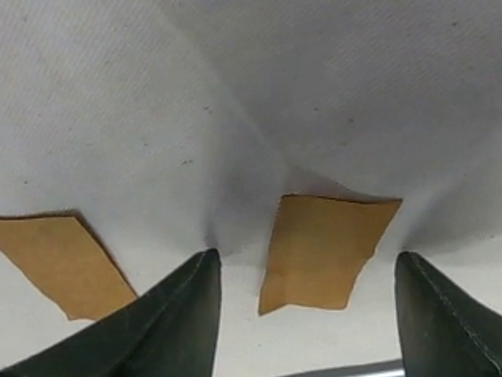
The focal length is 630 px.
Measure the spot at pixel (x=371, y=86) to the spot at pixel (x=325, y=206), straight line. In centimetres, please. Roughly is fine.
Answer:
4 centimetres
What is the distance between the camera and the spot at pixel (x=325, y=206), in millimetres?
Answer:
133 millimetres
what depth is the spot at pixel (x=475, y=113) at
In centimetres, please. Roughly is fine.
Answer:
11 centimetres
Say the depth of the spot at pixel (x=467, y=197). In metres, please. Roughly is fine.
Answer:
0.13 metres
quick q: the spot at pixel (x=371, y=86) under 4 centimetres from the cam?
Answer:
No
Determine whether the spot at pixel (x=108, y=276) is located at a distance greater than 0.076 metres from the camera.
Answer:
Yes
